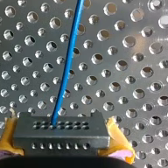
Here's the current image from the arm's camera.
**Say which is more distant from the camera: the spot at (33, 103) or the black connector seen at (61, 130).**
the spot at (33, 103)

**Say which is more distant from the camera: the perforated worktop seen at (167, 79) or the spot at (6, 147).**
the perforated worktop seen at (167, 79)

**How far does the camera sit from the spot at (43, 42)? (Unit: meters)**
0.223 meters

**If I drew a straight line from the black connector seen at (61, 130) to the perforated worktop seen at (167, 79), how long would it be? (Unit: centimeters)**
12.6 centimeters

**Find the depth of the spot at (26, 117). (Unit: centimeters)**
12.8 centimeters

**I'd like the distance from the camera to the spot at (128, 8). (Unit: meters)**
0.198 meters

